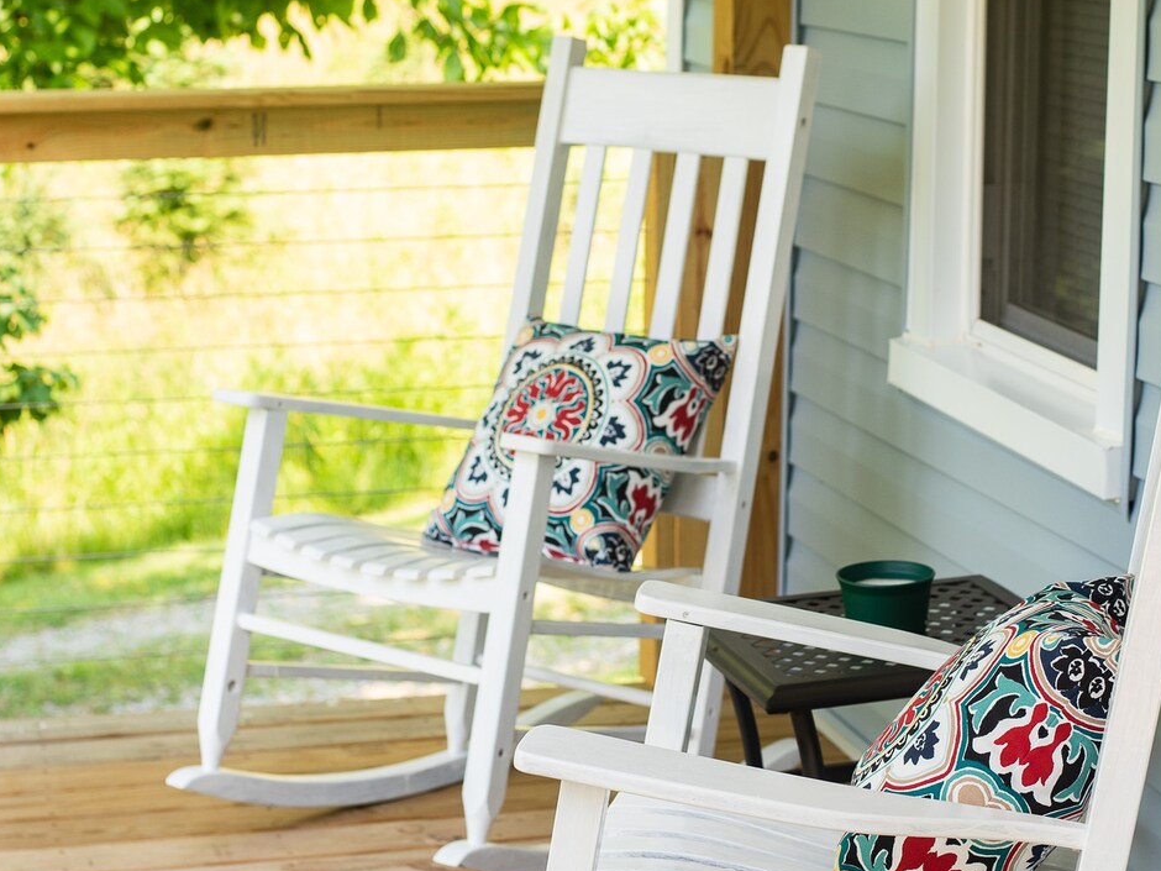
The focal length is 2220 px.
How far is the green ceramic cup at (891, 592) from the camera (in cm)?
275.8
